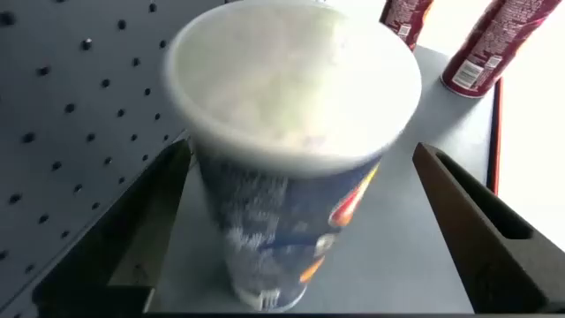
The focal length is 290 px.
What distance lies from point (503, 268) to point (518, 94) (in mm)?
468

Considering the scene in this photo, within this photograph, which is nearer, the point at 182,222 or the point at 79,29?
the point at 79,29

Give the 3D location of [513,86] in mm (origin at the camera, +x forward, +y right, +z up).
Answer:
(434, 349, 122)

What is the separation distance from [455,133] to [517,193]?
9.1 cm

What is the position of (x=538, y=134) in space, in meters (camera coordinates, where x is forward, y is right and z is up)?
(0.373, 0.332, 0.042)

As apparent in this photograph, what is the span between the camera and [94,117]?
191 millimetres

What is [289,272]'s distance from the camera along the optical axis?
0.467 ft

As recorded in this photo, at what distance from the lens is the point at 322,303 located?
0.233 meters

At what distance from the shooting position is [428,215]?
0.928 feet

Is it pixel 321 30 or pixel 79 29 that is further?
pixel 79 29

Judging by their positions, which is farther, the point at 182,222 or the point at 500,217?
the point at 182,222

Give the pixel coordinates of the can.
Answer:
[291, 181]

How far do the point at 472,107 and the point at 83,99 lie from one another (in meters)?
0.437

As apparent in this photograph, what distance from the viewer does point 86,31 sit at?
0.545 feet

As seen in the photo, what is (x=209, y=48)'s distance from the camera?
0.264 ft

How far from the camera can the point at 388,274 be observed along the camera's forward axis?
24.8 cm

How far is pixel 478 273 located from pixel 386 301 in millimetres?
168

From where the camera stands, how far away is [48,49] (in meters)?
0.152
